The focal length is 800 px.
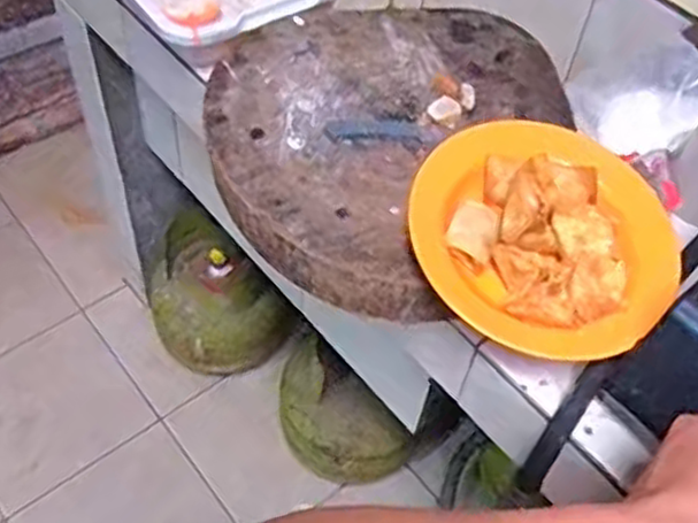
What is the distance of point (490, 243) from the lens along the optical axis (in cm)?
62.6

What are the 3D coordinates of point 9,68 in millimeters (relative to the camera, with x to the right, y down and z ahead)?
(-698, -398, 1612)

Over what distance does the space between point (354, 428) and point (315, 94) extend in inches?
25.72

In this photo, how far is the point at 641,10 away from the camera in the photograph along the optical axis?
1.00 m

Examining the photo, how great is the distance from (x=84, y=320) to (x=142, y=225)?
0.997ft

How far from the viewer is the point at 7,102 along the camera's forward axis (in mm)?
1674

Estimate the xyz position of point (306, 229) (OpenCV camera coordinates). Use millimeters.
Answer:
(-35, -27, 660)

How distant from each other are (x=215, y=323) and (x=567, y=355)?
867 mm

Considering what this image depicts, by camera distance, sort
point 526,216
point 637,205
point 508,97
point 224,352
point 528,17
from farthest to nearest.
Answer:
1. point 224,352
2. point 528,17
3. point 508,97
4. point 637,205
5. point 526,216

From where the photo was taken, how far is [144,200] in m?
1.33

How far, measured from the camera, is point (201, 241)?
136.0 centimetres

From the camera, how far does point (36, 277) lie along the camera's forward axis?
63.08 inches

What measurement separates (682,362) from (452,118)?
0.984 ft

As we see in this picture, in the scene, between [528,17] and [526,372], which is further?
[528,17]

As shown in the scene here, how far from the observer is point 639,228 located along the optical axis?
0.66m

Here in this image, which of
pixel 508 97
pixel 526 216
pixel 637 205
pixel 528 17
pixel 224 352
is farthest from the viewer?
pixel 224 352

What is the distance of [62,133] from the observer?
1.78 meters

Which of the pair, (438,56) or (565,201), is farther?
(438,56)

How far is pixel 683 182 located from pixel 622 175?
88 mm

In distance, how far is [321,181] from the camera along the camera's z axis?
27.22 inches

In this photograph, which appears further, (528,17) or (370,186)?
(528,17)

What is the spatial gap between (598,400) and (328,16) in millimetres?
468

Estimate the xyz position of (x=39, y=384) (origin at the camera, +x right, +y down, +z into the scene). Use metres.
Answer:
(-0.565, 0.224, 1.449)
